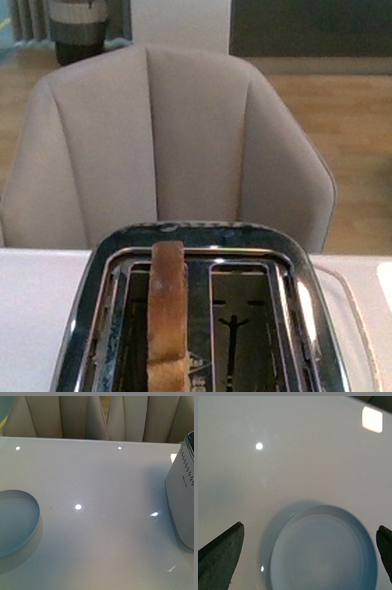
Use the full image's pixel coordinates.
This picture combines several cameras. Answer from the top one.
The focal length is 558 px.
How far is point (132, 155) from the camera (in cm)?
88.2
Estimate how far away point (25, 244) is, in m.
0.779
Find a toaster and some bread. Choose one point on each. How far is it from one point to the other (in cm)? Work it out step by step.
Toaster: pixel (198, 379), depth ~ 28.7 cm
Bread: pixel (168, 344), depth ~ 27.2 cm
Offset in the image plane ~ 2.7 cm
Depth offset = 28.7 - 27.2 = 1.5 cm
Distance = sqrt(offset in the image plane**2 + depth offset**2) = sqrt(2.7**2 + 1.5**2) = 3.1 cm
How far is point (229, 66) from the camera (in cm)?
87.7
